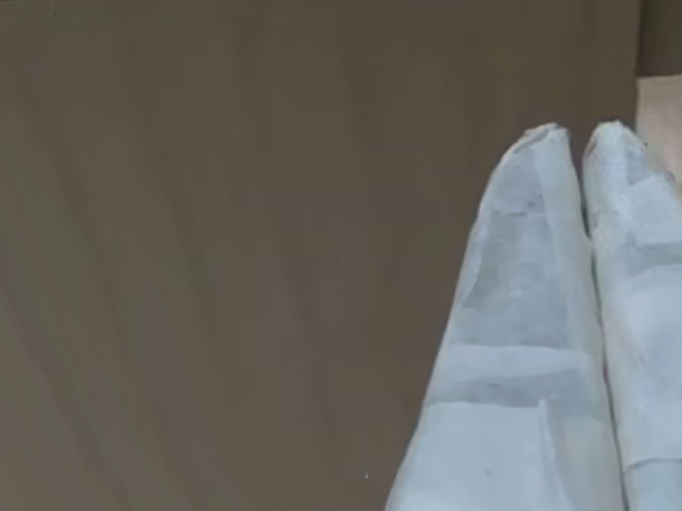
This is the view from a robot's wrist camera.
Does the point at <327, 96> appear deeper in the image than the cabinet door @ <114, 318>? no
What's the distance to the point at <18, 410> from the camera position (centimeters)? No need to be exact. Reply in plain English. The range from the camera to the point at <18, 410> is 63 cm.
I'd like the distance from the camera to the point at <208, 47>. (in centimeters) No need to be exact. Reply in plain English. Along the camera's viewing axis, the point at <208, 47> is 46 cm out.
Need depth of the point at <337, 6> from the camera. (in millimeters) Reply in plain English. From the lens, the point at <337, 6> is about 442 mm away.
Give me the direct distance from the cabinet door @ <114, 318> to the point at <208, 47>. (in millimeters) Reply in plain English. The real-world distance between the cabinet door @ <114, 318> and the point at <208, 47> is approximately 174 mm.
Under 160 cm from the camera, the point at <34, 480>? yes
